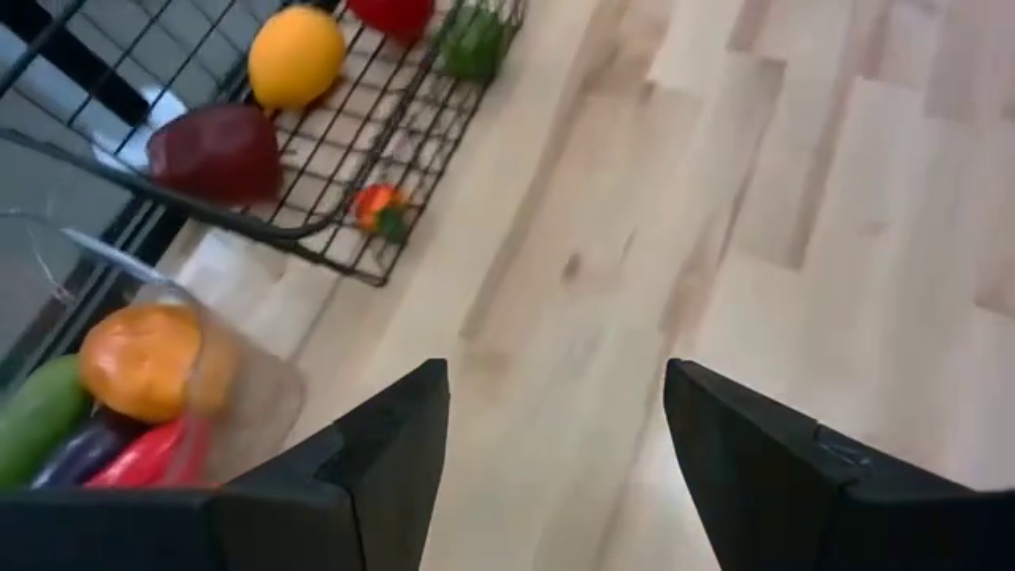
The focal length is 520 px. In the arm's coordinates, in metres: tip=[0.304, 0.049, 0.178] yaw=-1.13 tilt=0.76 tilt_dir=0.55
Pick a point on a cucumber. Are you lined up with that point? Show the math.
Cucumber: pixel (32, 414)
Where the gripper would land, going straight down: (569, 460)
Offset right in the image ≈ -0.294 m
Offset up in the image ≈ 0.023 m
Image right, in the arm's axes = (cos(yaw), sin(yaw)) = (cos(-1.13), sin(-1.13)) = (0.427, -0.904)
Image up, in the arm's axes = (-sin(yaw), cos(yaw)) = (0.904, 0.427)
Move = offset right × image right + offset up × image up = -0.294 × (0.427, -0.904) + 0.023 × (0.904, 0.427) = (-0.105, 0.276) m
Target = tip + move = (0.304, 0.049) + (-0.105, 0.276) = (0.199, 0.325) m
Length of the move = √((-0.105)² + 0.276²) = 0.295 m
Lined up (within 0.02 m)? 0.295 ≥ 0.02, so no
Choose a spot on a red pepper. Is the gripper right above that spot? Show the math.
Red pepper: pixel (143, 452)
Where the gripper would land, going straight down: (569, 460)
Offset right in the image ≈ -0.215 m
Offset up in the image ≈ 0.001 m
Image right, in the arm's axes = (cos(yaw), sin(yaw)) = (cos(-1.13), sin(-1.13)) = (0.427, -0.904)
Image up, in the arm's axes = (-sin(yaw), cos(yaw)) = (0.904, 0.427)
Move = offset right × image right + offset up × image up = -0.215 × (0.427, -0.904) + 0.001 × (0.904, 0.427) = (-0.091, 0.195) m
Target = tip + move = (0.304, 0.049) + (-0.091, 0.195) = (0.213, 0.244) m
Length of the move = √((-0.091)² + 0.195²) = 0.215 m
Lined up (within 0.02 m)? 0.215 ≥ 0.02, so no
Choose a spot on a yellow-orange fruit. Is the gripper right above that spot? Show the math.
Yellow-orange fruit: pixel (297, 51)
Where the gripper would land, going straight down: (569, 460)
Offset right in the image ≈ -0.175 m
Offset up in the image ≈ 0.267 m
Image right, in the arm's axes = (cos(yaw), sin(yaw)) = (cos(-1.13), sin(-1.13)) = (0.427, -0.904)
Image up, in the arm's axes = (-sin(yaw), cos(yaw)) = (0.904, 0.427)
Move = offset right × image right + offset up × image up = -0.175 × (0.427, -0.904) + 0.267 × (0.904, 0.427) = (0.167, 0.272) m
Target = tip + move = (0.304, 0.049) + (0.167, 0.272) = (0.471, 0.321) m
Length of the move = √(0.167² + 0.272²) = 0.319 m
Lined up (within 0.02 m)? 0.319 ≥ 0.02, so no
